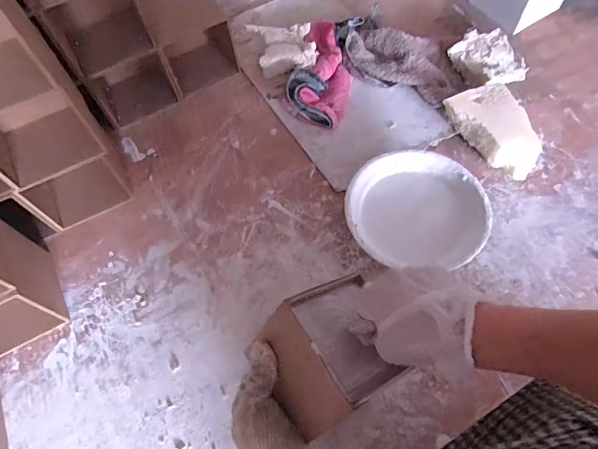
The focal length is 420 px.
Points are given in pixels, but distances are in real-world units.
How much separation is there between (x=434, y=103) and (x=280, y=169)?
0.865ft

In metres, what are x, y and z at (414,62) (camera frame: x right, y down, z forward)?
(0.181, -0.254, 0.658)

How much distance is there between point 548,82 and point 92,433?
83.4 cm

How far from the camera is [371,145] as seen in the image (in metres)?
0.64

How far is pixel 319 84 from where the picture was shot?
0.64 m

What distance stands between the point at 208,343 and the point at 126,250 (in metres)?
0.18

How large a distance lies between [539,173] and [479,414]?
1.132 ft

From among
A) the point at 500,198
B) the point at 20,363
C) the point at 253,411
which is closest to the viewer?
the point at 253,411

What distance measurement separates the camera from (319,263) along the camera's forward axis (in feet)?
1.83

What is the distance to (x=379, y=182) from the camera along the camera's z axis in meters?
0.60

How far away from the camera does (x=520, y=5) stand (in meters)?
0.70

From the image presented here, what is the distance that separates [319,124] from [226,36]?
0.681 ft

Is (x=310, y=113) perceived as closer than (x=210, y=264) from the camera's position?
No

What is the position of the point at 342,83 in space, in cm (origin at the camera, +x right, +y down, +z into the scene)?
(6.9, -22.8, 67.4)

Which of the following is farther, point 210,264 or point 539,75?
point 539,75

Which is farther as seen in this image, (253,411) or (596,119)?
(596,119)

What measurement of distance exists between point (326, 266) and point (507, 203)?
0.27m

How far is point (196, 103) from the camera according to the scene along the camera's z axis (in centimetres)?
68.1

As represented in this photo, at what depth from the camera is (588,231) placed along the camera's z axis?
0.56 meters

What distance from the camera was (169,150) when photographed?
2.147ft

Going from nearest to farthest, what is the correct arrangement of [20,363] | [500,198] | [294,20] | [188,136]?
[20,363] → [500,198] → [188,136] → [294,20]

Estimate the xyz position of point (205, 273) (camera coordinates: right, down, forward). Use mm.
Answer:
(-124, 66, 558)

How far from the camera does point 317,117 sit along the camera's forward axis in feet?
2.10
